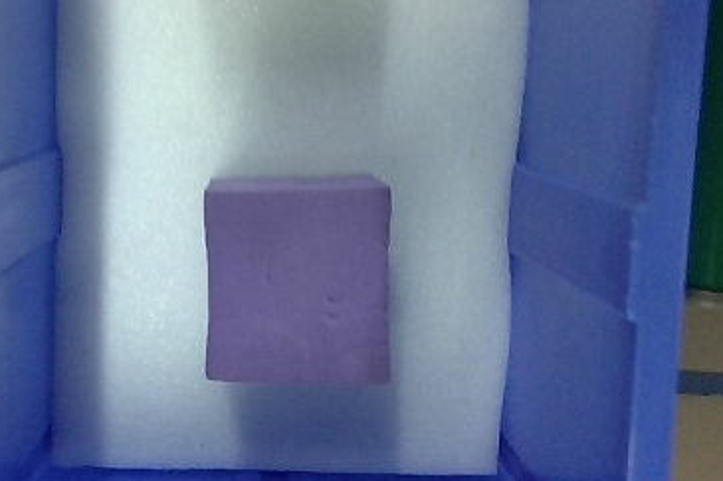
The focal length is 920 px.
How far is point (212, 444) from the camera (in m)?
0.346
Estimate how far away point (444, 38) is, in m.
0.328
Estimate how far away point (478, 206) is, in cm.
33.4
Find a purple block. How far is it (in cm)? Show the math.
Position in the image: (298, 246)
Opposite edges: (297, 179), (297, 381)
Size in the image = 381 − 179 = 202 px
Actual size ≈ 6.3 cm
Distance from the camera = focal length × actual size ÷ size in the image = 920 × 6.3 ÷ 202 = 28.7 cm
